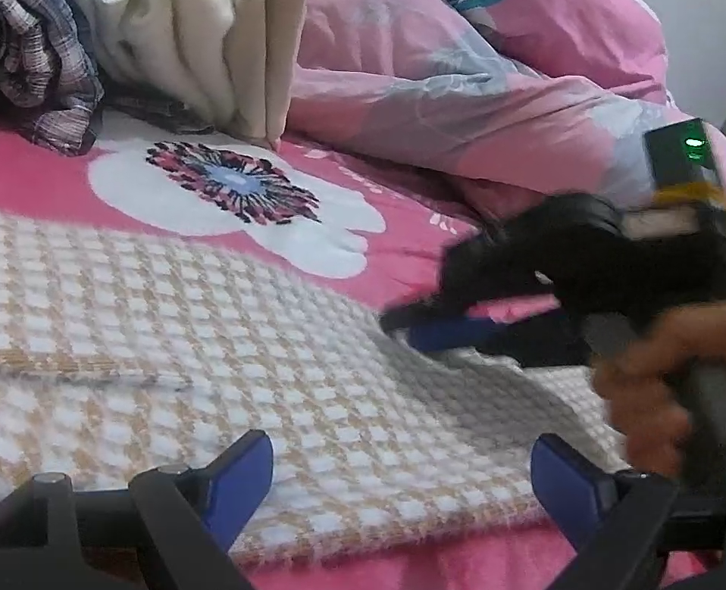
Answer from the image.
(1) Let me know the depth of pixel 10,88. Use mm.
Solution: Its depth is about 265mm.
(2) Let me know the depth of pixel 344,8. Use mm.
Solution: Its depth is about 577mm.
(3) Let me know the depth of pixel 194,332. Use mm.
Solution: Its depth is about 197mm.
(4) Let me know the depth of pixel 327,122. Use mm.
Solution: Its depth is about 623mm.
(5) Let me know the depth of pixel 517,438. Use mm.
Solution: Its depth is about 250mm.
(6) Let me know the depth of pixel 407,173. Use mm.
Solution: Its depth is about 691mm.
